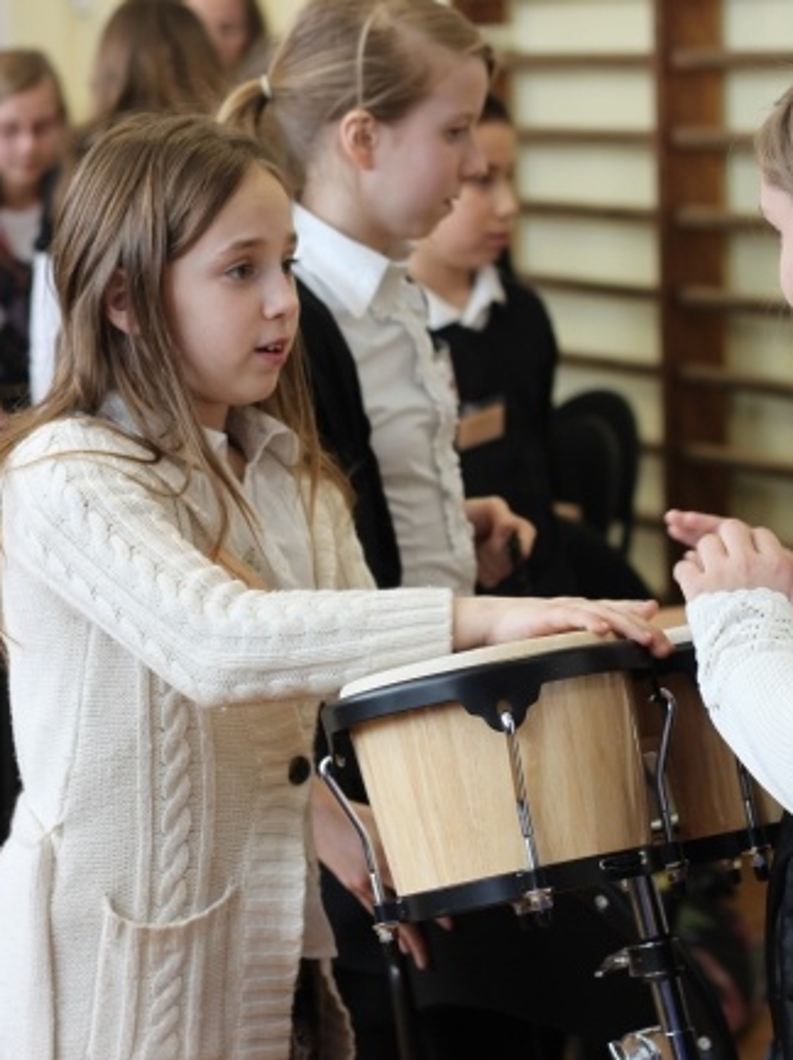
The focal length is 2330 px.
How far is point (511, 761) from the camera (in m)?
1.84
